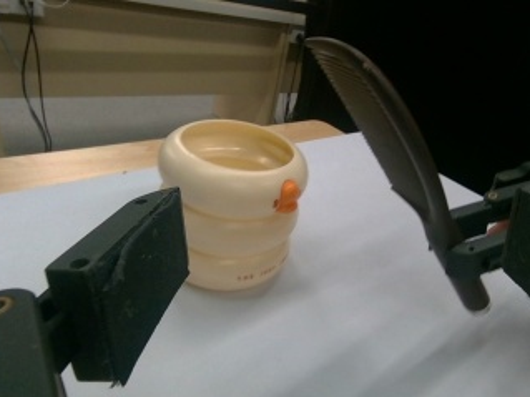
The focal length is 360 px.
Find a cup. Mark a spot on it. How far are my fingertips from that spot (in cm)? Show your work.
Where the fingertips would meet: at (338, 223), depth ≈ 11.4 cm
Cup: at (235, 246), depth ≈ 23.8 cm
Forward = object depth - fingertip depth = 23.8 - 11.4 = 12.4 cm
Right of the fingertips ≈ -5.7 cm
Down from the fingertips ≈ 2.4 cm
Distance = √(forward² + right² + down²) = √(12.4² + (-5.7)² + 2.4²) = 13.9 cm
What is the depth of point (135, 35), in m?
1.360
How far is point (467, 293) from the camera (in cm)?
22.4
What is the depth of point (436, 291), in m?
0.319
